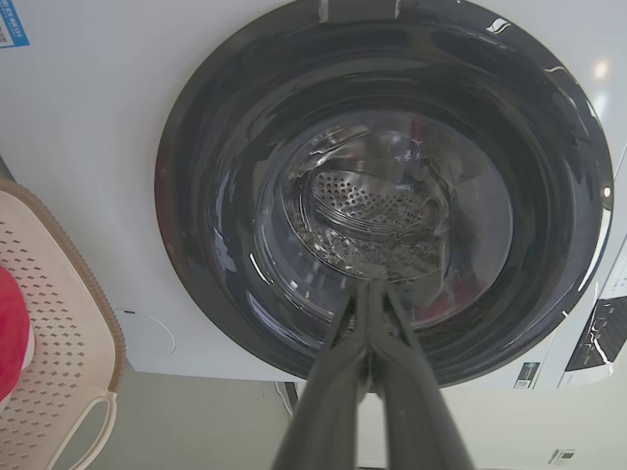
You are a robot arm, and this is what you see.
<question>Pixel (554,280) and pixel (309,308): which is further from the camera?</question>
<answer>pixel (309,308)</answer>
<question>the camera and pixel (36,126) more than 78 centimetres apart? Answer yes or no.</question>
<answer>no</answer>
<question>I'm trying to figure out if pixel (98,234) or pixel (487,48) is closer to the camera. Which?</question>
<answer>pixel (487,48)</answer>
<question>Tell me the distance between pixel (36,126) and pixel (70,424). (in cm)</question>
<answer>37.9</answer>
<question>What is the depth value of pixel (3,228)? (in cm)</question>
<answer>46.9</answer>
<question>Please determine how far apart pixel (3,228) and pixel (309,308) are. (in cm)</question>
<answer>37.7</answer>
